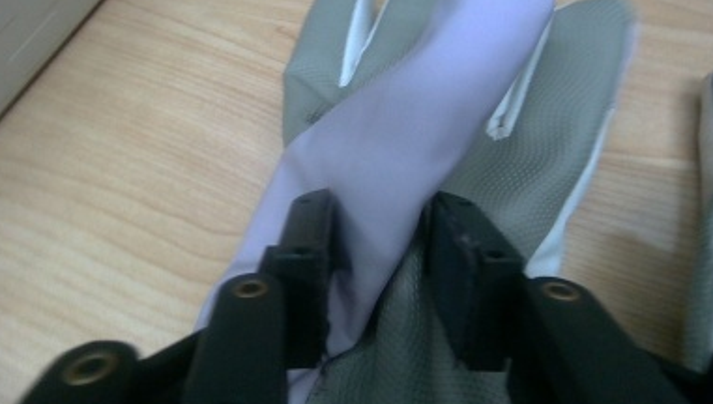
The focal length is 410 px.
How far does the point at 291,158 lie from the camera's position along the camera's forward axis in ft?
0.368

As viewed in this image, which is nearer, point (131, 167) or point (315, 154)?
point (315, 154)

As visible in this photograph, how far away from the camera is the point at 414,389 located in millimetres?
92

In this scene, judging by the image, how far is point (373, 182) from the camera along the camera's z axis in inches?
3.71

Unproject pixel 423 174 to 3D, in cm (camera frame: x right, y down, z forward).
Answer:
(1.5, -0.6, 9.4)

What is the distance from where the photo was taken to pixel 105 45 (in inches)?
7.51

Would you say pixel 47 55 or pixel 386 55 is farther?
pixel 47 55

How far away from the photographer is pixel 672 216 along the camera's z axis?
140mm

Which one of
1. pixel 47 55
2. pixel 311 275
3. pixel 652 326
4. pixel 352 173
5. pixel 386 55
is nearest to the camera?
pixel 311 275

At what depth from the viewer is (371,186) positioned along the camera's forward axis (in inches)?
3.72

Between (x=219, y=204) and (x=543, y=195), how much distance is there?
4.35 inches

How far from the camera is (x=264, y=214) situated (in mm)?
116

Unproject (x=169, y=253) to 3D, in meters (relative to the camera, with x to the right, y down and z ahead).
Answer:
(-0.069, 0.019, 0.146)

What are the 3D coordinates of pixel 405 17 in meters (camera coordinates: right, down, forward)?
(0.019, -0.073, 0.161)

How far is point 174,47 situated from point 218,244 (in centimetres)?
10.3

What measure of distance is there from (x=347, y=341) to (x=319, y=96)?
80 mm

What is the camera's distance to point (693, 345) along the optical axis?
0.316ft

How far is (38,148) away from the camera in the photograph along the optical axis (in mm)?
169

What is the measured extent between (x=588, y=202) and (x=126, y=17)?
0.729 feet

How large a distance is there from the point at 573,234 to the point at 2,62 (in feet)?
0.775

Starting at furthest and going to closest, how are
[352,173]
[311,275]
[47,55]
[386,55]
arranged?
[47,55] → [386,55] → [352,173] → [311,275]

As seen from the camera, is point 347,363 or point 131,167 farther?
point 131,167

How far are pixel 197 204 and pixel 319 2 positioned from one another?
0.094m
